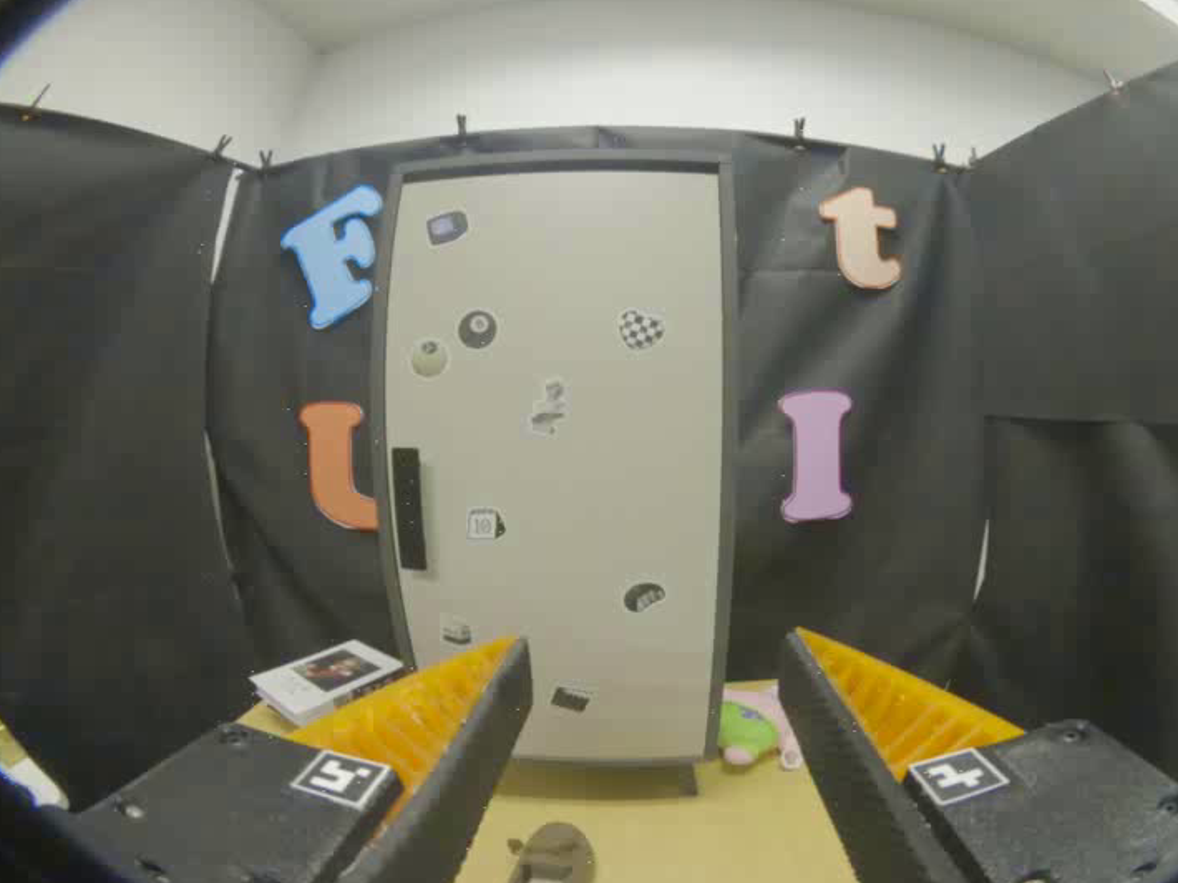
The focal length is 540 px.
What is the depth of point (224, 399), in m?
1.00
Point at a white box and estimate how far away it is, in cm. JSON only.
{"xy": [327, 679], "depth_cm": 72.3}
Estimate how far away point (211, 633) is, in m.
0.90
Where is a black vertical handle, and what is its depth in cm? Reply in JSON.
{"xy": [408, 508], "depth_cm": 55.1}
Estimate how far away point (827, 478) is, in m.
1.19
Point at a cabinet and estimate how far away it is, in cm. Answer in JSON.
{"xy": [556, 468], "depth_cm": 56.1}
